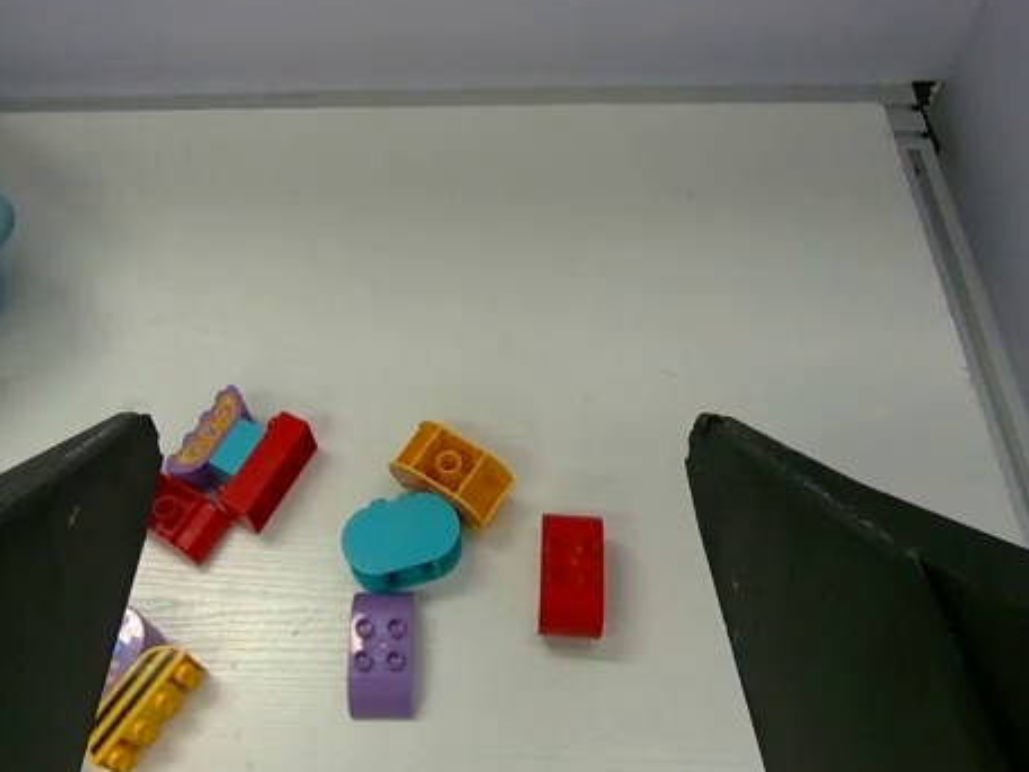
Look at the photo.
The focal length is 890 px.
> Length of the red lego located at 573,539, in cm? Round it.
6cm
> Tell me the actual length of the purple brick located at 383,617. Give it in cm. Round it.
6cm
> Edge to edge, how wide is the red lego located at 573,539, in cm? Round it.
3cm
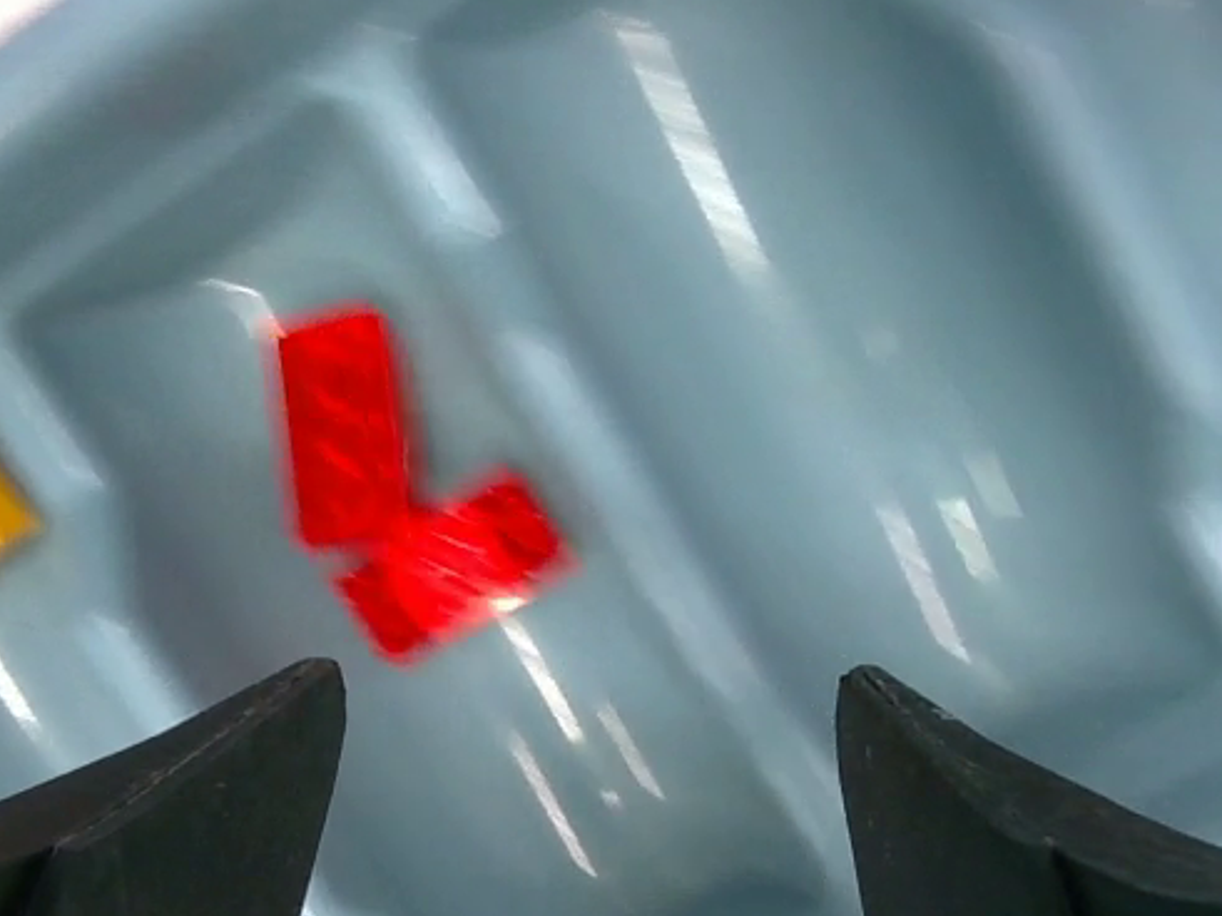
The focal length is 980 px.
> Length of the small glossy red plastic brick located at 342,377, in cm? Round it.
6cm
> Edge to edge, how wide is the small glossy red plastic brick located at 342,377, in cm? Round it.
3cm
